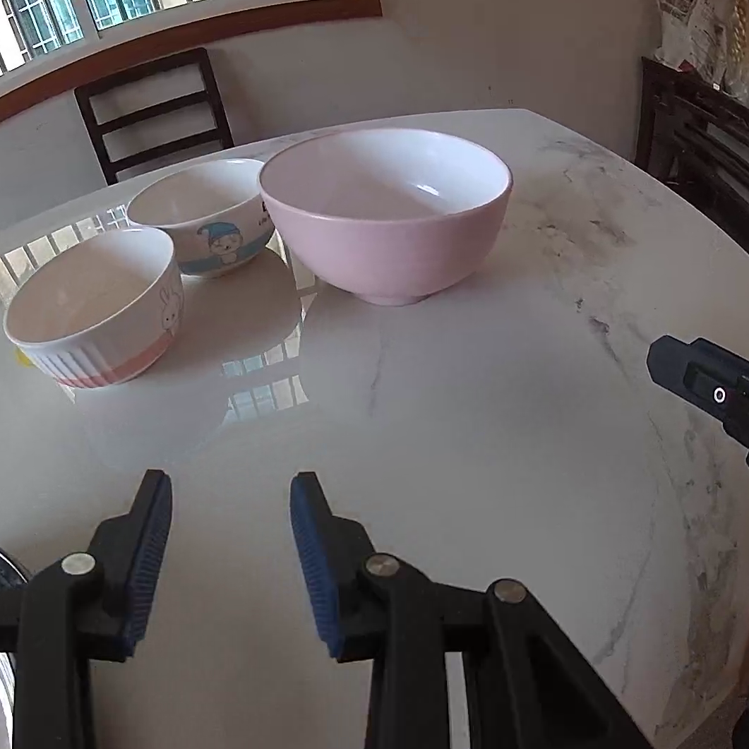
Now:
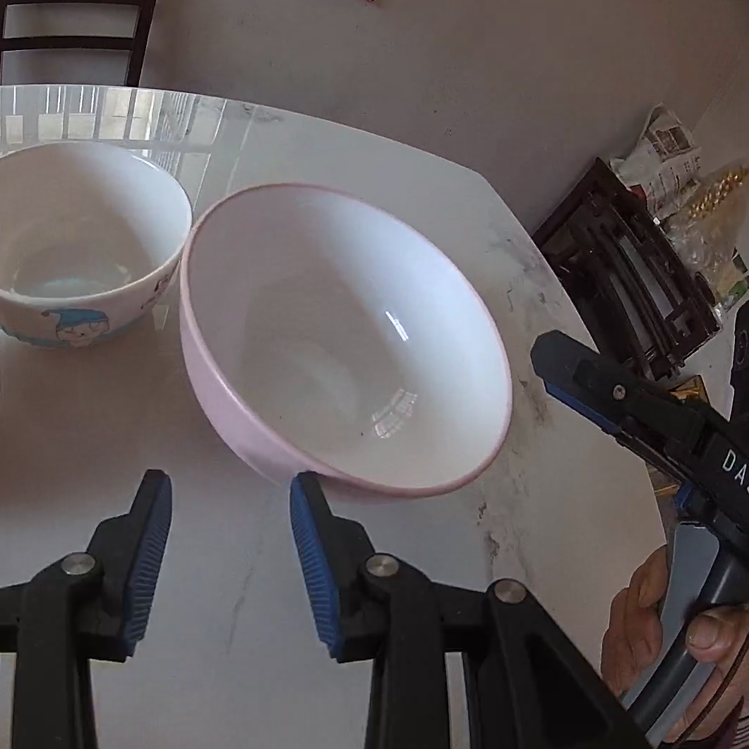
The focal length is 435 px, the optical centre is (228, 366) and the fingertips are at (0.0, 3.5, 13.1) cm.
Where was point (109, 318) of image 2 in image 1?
[240, 230]
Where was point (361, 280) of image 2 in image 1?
[389, 172]
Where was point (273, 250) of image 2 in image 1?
[321, 173]
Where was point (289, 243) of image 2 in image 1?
[329, 166]
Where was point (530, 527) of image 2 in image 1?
[635, 311]
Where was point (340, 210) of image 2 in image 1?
[364, 138]
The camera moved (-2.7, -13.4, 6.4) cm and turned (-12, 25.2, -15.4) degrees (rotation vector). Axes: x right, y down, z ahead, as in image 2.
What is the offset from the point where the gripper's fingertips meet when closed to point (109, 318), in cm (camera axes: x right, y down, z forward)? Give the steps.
In image 1: (240, 230)
Lens distortion: small
Without the rotation = (240, 230) rotated by (12, -25.2, 15.4) degrees = (89, 88)
Parallax in y = 88 − 318 = -230 px
Pixels from centre = 88 − 366 = -278 px
Depth = (focal length × move down − pixels from centre × move ahead) / parallax = (435 × (-13.4) − (-278) × 6.4) / (-230) = (-5829 − (-1779.2)) / (-230) = -4049.8 / (-230) = 17.6 cm
Right of the camera = (x − centre x) × depth / focal length = (109 − 228) × 17.6 / 435 = -4.8 cm
Down from the camera = (y − centre y) × depth / focal length = (318 − 366) × 17.6 / 435 = -1.9 cm
Offset = (right, down, depth) − fingertips = (-4.8, -1.9, 17.6) − (0.0, 3.5, 13.1) = (-4.8, -5.4, 4.5) cm
Would closing now pinch that exact spot? no
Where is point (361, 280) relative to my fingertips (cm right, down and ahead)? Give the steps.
In image 1: (389, 172)
Lens distortion: too large to triangulate
Depth ≈ 21.2 cm
Right of the camera ≈ 6.8 cm
Down from the camera ≈ -4.4 cm
Offset = (right, down, depth) − fingertips = (6.8, -4.4, 21.2) − (0.0, 3.5, 13.1) = (6.8, -7.9, 8.1) cm
Would closing now pinch that exact spot? no
